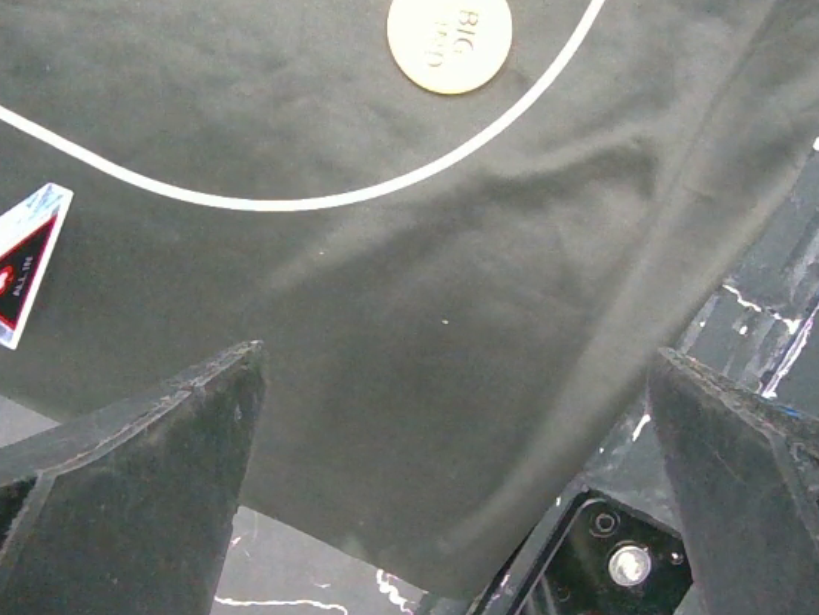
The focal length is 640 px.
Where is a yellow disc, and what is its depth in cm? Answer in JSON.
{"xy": [447, 9], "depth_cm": 26.0}
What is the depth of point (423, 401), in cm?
28.6
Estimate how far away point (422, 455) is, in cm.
28.9
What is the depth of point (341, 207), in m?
0.271
